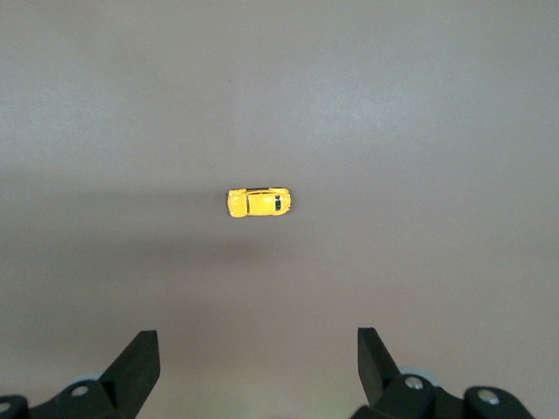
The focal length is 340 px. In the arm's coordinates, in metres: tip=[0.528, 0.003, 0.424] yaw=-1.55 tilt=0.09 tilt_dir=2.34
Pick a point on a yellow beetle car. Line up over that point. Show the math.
Yellow beetle car: pixel (263, 201)
Where the gripper would land: (288, 204)
Offset right in the picture ≈ -0.040 m
Offset up in the picture ≈ 0.008 m
Picture right, in the arm's axes = (cos(yaw), sin(yaw)) = (cos(-1.55), sin(-1.55)) = (0.021, -1.000)
Picture up, in the arm's axes = (-sin(yaw), cos(yaw)) = (1.000, 0.021)
Move = offset right * picture right + offset up * picture up = -0.040 * (0.021, -1.000) + 0.008 * (1.000, 0.021) = (0.007, 0.040) m
Target = tip + move = (0.528, 0.003) + (0.007, 0.040) = (0.535, 0.043) m
Length of the move = sqrt(0.007^2 + 0.040^2) = 0.041 m
Lined up before moving (within 0.02 m)? 0.041 >= 0.02, so no
